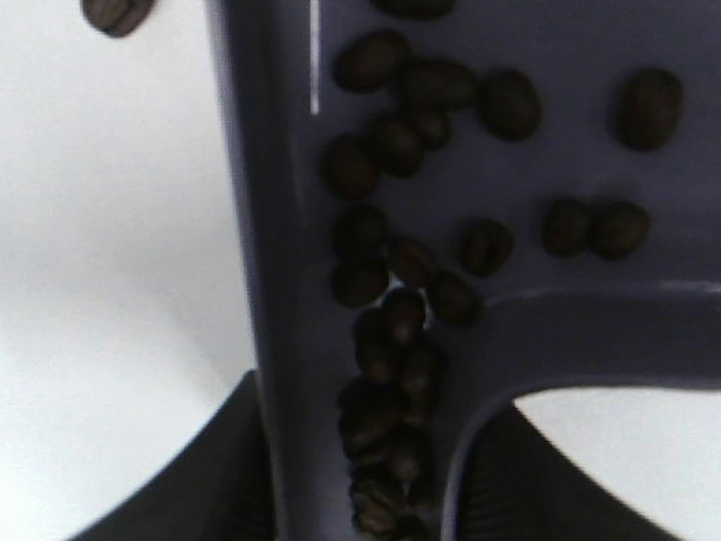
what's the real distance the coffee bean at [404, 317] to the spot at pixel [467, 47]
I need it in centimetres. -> Straight line: 4.4 cm.
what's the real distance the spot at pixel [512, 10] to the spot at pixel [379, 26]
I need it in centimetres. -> Straight line: 1.9 cm.
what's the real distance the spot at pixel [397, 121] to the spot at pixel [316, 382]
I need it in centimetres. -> Straight line: 4.9 cm.
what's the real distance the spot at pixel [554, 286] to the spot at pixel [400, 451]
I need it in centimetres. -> Straight line: 3.8 cm.
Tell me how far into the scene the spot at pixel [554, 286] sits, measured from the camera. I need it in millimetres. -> 114 mm or so.
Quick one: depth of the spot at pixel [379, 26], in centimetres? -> 9.5 cm.
